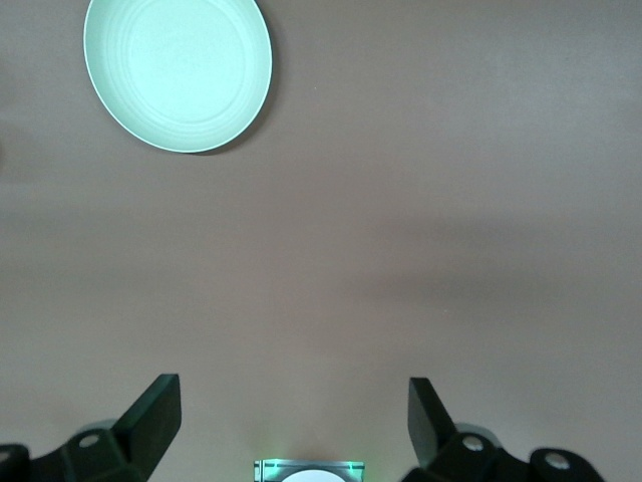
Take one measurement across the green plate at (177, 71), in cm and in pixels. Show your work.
Real span ≈ 22.6 cm
Opposite edges: (89, 76), (271, 76)
Span in the image = 271 − 89 = 182 px
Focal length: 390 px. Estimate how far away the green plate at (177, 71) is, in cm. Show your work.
Depth = focal length × real span / span in the image = 390 × 22.6 / 182 = 48.4 cm
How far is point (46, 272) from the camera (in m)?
0.573
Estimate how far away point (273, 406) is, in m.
0.640
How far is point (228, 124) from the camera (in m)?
0.509
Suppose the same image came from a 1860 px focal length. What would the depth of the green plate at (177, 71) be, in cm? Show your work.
Depth = focal length × real span / span in the image = 1860 × 22.6 / 182 = 231.0 cm
